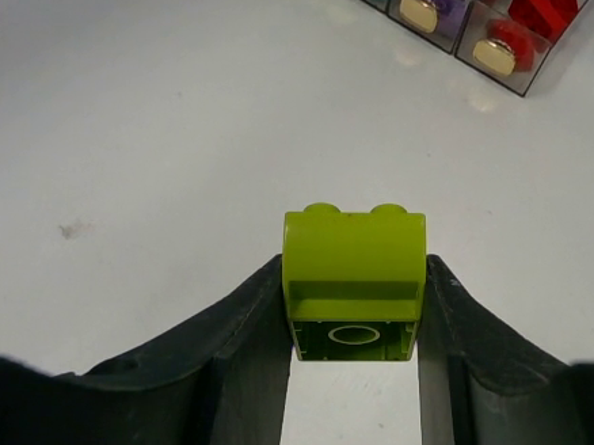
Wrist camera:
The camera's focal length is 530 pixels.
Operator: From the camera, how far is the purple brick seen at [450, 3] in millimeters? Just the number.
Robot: 467
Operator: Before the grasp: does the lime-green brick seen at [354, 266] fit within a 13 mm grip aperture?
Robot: no
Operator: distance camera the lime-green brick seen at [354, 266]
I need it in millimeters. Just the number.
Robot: 114
